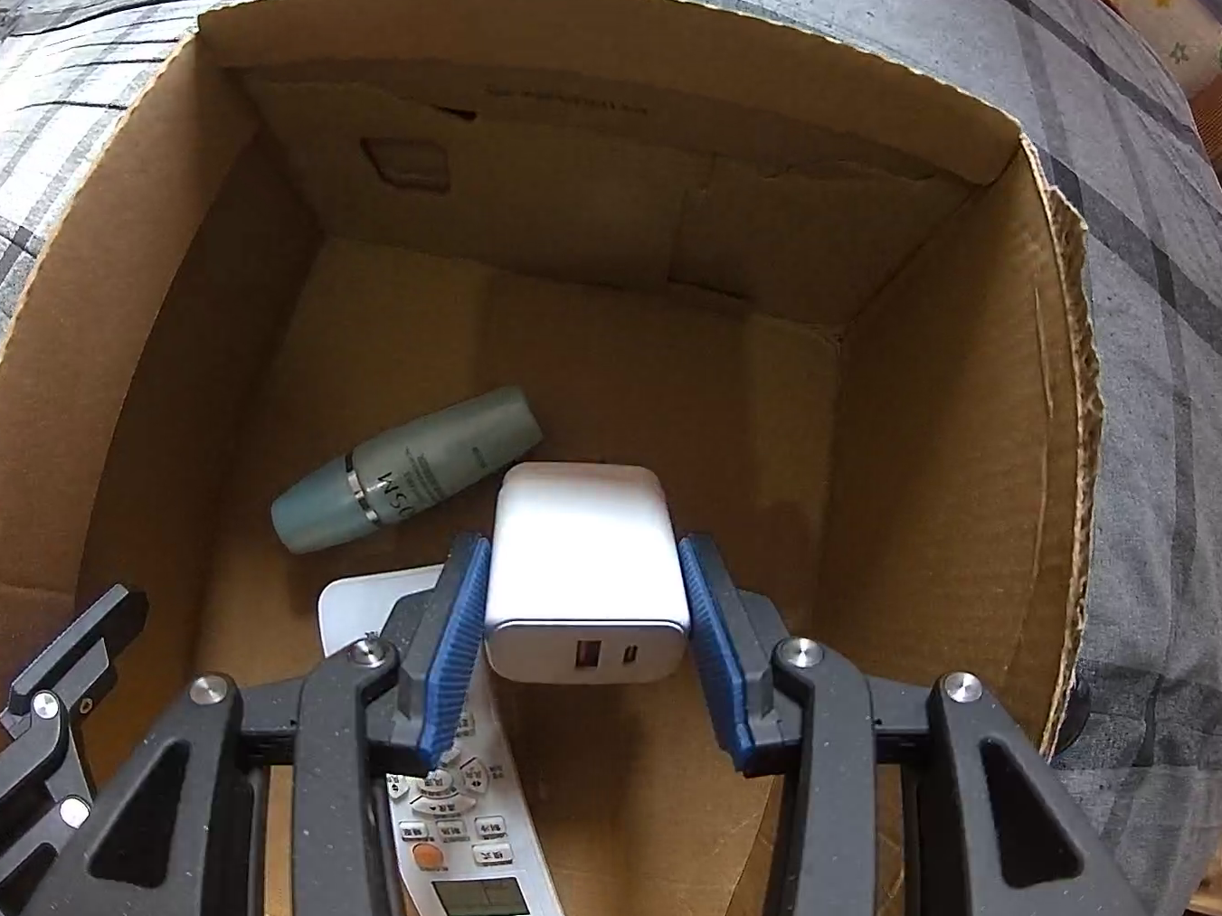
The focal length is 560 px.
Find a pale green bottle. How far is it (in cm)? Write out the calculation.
Position in the image: (407, 474)
Edge pixels: (384, 431), (423, 511)
Span in the image = sqrt((423 - 384)**2 + (511 - 431)**2) = 89 px
Actual span ~ 2.6 cm
Distance from the camera = focal length * actual span / span in the image = 560 * 2.6 / 89 = 16.4 cm
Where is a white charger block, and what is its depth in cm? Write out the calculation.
Position in the image: (583, 564)
Edge pixels: (490, 571), (682, 577)
Span in the image = sqrt((682 - 490)**2 + (577 - 571)**2) = 192 px
Actual span ~ 3.8 cm
Distance from the camera = focal length * actual span / span in the image = 560 * 3.8 / 192 = 11.1 cm
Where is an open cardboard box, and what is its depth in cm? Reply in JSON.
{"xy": [959, 465], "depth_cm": 10.3}
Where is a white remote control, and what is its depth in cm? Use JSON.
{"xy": [461, 854], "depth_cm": 12.2}
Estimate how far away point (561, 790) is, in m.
0.145
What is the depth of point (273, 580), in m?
0.162
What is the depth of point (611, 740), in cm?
15.0
